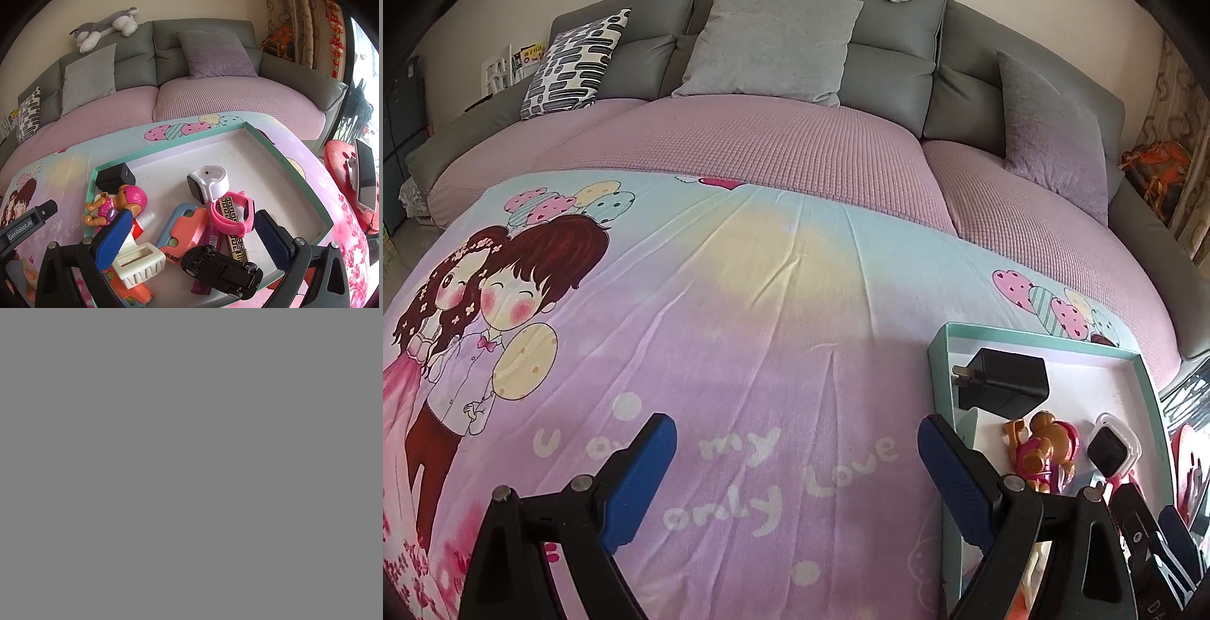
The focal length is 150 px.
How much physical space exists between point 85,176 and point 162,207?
0.185 metres

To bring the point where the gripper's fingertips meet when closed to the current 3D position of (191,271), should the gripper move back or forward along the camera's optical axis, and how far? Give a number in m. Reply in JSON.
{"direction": "back", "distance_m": 0.029}

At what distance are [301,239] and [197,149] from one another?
8.21 inches

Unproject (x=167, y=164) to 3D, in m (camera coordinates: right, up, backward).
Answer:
(-0.039, 0.005, -0.232)

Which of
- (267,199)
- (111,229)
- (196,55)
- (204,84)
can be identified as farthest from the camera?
(196,55)

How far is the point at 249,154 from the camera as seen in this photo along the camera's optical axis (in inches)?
9.05

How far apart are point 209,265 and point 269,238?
2.37 inches

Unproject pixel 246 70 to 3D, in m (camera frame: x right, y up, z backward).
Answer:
(0.307, 0.547, -0.650)

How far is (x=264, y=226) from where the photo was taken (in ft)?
0.286

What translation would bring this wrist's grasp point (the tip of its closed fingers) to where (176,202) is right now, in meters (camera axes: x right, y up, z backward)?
(-0.022, -0.009, -0.056)

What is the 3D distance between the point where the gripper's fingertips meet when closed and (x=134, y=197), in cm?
6.8

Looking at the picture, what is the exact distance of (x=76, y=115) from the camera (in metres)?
0.507

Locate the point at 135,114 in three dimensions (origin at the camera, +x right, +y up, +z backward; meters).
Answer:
(-0.185, 0.172, -0.432)

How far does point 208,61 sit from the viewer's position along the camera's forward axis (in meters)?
0.605

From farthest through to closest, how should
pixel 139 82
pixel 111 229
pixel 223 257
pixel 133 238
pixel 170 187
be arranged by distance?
pixel 139 82 > pixel 170 187 > pixel 133 238 > pixel 223 257 > pixel 111 229

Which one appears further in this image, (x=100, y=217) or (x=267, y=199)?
(x=267, y=199)

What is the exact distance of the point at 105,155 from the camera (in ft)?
0.891

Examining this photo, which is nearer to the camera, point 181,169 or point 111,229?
point 111,229

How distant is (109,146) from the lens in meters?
0.291

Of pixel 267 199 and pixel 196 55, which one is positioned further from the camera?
pixel 196 55

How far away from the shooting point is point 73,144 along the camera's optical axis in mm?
355

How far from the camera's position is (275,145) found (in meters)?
0.243

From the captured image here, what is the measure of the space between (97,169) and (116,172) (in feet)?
0.221

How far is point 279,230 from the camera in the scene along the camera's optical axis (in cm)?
7.3

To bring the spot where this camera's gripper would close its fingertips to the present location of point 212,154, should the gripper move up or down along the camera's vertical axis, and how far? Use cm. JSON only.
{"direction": "up", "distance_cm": 5.9}

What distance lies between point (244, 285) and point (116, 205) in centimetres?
15.1

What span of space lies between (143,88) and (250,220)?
0.796 metres
